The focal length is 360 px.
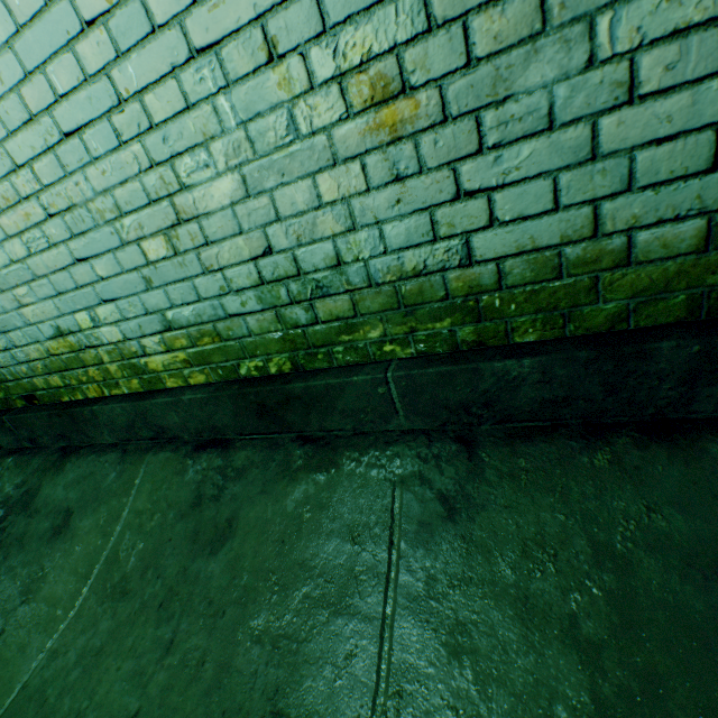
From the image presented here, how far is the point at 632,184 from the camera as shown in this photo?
0.86m

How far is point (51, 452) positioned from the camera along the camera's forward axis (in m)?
2.09

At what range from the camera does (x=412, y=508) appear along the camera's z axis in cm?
110

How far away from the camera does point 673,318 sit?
97 centimetres

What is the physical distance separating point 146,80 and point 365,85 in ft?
2.23

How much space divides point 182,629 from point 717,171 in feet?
6.31

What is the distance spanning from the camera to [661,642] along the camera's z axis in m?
0.75

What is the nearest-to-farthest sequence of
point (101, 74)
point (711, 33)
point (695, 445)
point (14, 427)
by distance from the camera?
1. point (711, 33)
2. point (695, 445)
3. point (101, 74)
4. point (14, 427)

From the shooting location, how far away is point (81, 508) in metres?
1.72

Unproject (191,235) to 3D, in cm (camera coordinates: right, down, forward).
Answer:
(-60, -45, 129)

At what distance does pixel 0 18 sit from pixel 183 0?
2.19 feet

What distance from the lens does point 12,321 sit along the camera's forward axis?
1869mm

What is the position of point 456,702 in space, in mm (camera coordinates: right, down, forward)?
(219, 775, 810)

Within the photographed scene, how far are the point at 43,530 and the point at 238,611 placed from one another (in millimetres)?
1306

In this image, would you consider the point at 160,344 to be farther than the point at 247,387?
Yes

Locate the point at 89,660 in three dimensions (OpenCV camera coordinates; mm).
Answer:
(-897, 1001, 1193)

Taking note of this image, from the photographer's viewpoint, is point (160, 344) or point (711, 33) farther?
point (160, 344)

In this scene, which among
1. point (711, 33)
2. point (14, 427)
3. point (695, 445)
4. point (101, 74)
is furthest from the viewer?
point (14, 427)

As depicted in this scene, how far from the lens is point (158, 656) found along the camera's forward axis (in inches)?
44.2

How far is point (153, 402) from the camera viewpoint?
1.67 metres

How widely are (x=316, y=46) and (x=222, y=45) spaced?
274 mm

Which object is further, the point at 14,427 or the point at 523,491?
the point at 14,427

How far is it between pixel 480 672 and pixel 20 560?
2044 mm
